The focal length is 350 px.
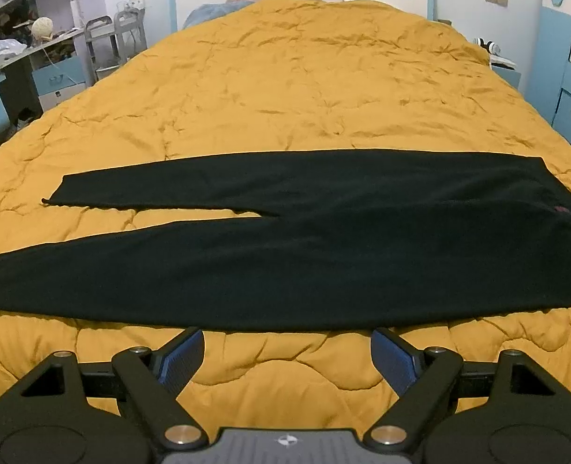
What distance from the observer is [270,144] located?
0.62 metres

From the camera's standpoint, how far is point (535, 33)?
5.289ft

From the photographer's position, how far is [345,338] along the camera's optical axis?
0.28 meters

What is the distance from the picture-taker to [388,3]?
1648 millimetres

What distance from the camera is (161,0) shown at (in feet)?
5.69

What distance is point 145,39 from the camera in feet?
6.04

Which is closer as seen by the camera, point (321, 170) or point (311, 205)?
point (311, 205)

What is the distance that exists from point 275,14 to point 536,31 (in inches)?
69.58

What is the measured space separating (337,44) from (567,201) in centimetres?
112.0

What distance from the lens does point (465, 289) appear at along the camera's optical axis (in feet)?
1.01

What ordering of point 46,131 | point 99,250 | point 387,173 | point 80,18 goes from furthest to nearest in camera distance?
point 80,18
point 46,131
point 387,173
point 99,250

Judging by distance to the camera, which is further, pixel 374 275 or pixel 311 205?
pixel 311 205

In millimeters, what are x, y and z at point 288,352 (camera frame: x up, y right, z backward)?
(-97, 3, -271)

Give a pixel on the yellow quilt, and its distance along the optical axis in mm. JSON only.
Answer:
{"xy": [308, 77], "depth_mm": 964}

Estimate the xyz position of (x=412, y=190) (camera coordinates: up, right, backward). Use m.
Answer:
(0.061, 0.184, -0.484)

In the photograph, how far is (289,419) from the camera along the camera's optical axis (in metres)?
0.24

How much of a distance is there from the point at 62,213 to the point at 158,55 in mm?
905

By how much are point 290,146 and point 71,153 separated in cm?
46.8
